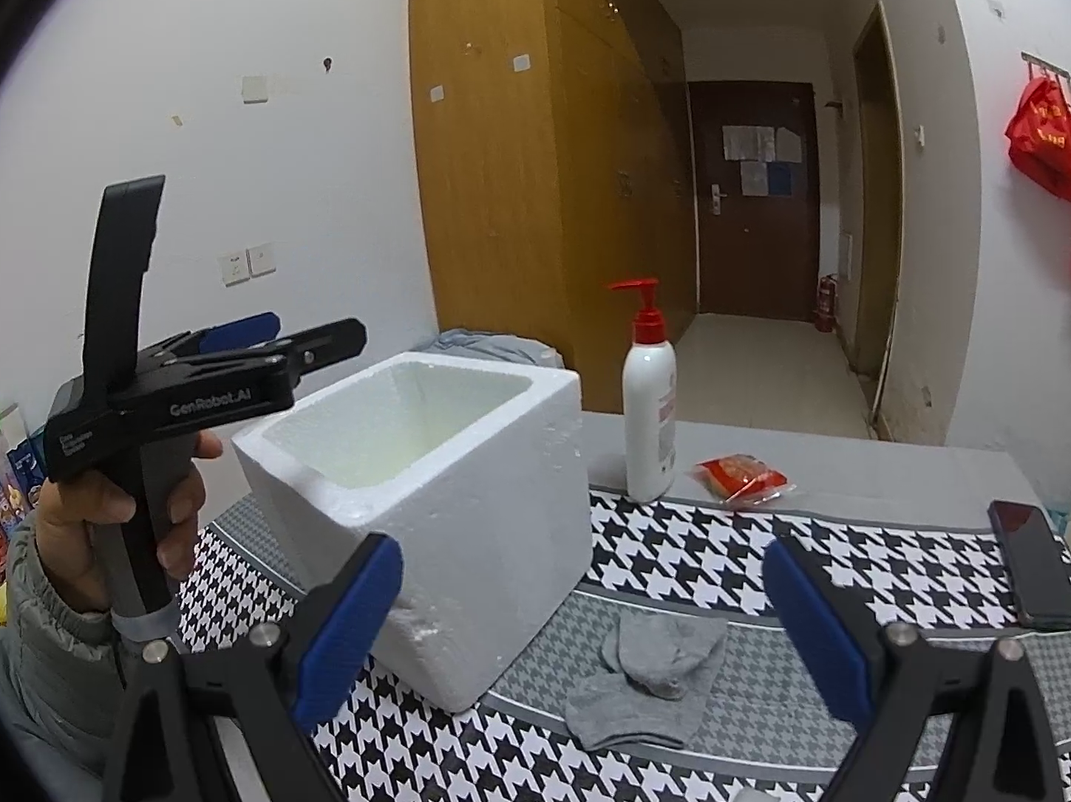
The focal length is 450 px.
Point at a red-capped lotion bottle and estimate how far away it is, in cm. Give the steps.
Position in the image: (649, 410)
Edges: (621, 393), (676, 388)
Size in the image = sqrt((676 - 621)^2 + (393 - 388)^2) = 55 px
Physical size ≈ 4.9 cm
Distance = focal length * physical size / size in the image = 450 * 4.9 / 55 = 40.1 cm
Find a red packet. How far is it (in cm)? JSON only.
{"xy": [740, 476], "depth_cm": 40.0}
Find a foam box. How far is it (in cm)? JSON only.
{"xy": [470, 498], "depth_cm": 21.0}
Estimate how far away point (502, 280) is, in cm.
155.6
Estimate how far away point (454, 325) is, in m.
1.74
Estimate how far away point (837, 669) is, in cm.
6.6
